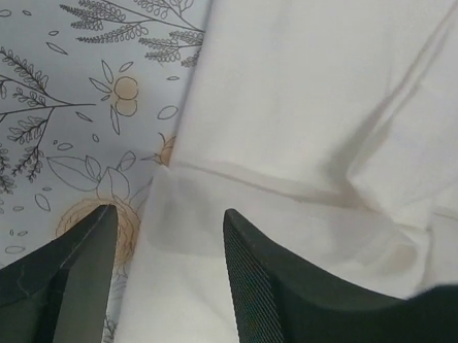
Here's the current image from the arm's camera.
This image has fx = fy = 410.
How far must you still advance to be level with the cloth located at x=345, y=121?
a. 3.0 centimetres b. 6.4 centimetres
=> b
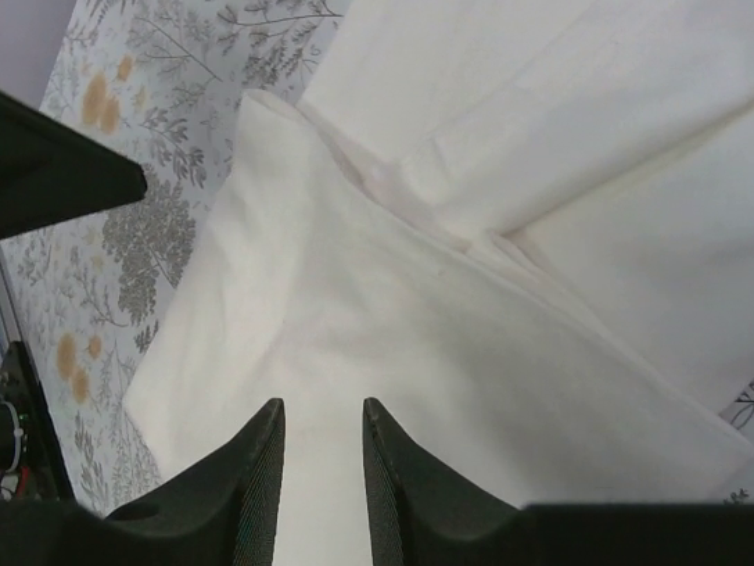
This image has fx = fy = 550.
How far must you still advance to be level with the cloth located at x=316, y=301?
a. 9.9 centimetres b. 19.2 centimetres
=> a
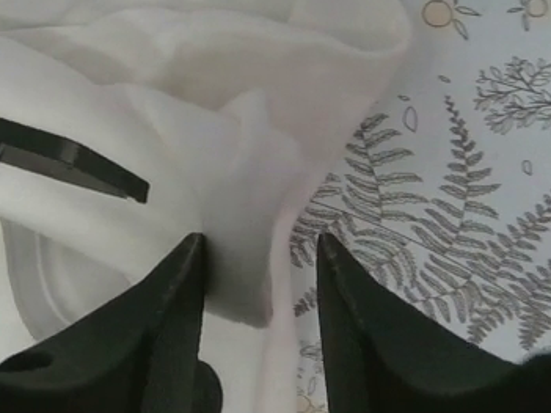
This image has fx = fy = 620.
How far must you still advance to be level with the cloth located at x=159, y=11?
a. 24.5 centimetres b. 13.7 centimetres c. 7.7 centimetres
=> c
